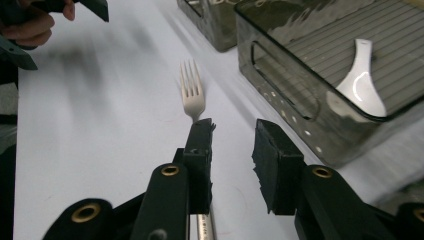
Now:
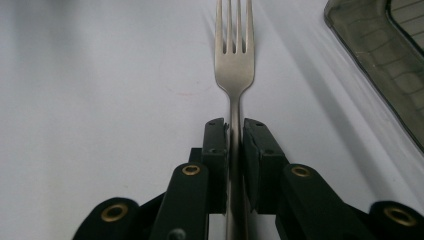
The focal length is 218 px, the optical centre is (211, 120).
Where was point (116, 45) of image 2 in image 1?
[127, 103]
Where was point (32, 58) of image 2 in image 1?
[79, 117]
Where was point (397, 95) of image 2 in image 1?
[273, 102]
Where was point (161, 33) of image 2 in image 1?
[152, 92]
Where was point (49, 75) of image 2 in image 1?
[90, 125]
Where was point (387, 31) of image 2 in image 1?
[258, 73]
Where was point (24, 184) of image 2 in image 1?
[83, 183]
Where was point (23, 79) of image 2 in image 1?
[75, 129]
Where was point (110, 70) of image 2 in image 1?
[125, 116]
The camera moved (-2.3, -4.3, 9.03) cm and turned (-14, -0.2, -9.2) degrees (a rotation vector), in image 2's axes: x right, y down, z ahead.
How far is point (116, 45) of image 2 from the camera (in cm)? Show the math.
Match in image 1: (127, 103)
Lens distortion: small
Corrected for the turn = (127, 103) rotated by (14, 0.2, 9.2) degrees = (131, 33)
Shift in x = 131 - 116 = 15 px
Pixels from centre = 131 - 211 = -80 px
Depth = (focal length * move right - pixels from centre * move ahead) / shift = (218 * (-2.3) - (-80) * 9.03) / 15 = (-501.4 - (-722.4)) / 15 = 221 / 15 = 14.7 cm
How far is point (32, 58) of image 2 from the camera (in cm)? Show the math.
Match in image 1: (79, 117)
Lens distortion: small
Corrected for the turn = (79, 117) rotated by (14, 0.2, 9.2) degrees = (81, 40)
Shift in x = 81 - 32 = 49 px
Pixels from centre = 81 - 211 = -130 px
Depth = (focal length * move right - pixels from centre * move ahead) / shift = (218 * (-2.3) - (-130) * 9.03) / 49 = (-501.4 - (-1173.9)) / 49 = 672.5 / 49 = 13.7 cm
